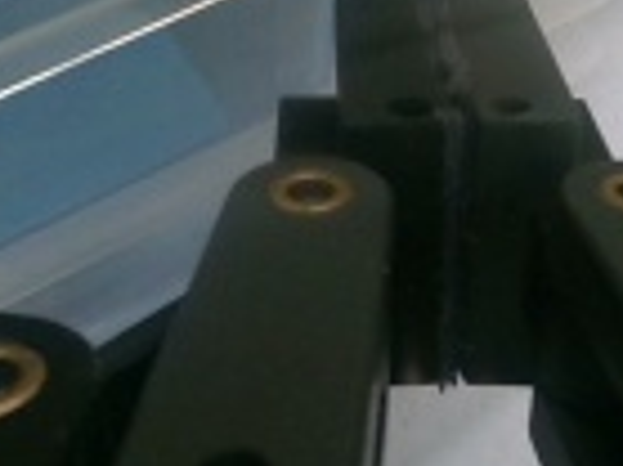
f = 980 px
Is pixel (307, 445) farther from the camera than pixel (450, 333), or is it the other way around?
=> Pixel (450, 333)
Find the depth of pixel (342, 150). A rough figure will do. Say it as you would aloud.
=> Nine centimetres
Where along the depth axis is pixel (540, 289), counting from the camera? A rough figure will do. Say it as you would aloud.
=> Nine centimetres
how far apart pixel (217, 392) and pixel (450, 333)
A rough figure will do. Say it as you would aloud.
=> Four centimetres
How far is pixel (15, 257) from me, looking through this camera? A rough figure will do. Say it as you would aloud.
=> Fifteen centimetres
Looking at this photo, what's the depth of pixel (217, 392)? A rough figure will do. Say it as you would aloud.
=> Six centimetres
how far is pixel (584, 463) from pixel (307, 445) in real life
A rough figure will do. Say it as you would aloud.
=> Three centimetres
What's the straight distance from pixel (15, 257) over to pixel (540, 289)? A rough figure will do. Say it as you would aloud.
=> Nine centimetres
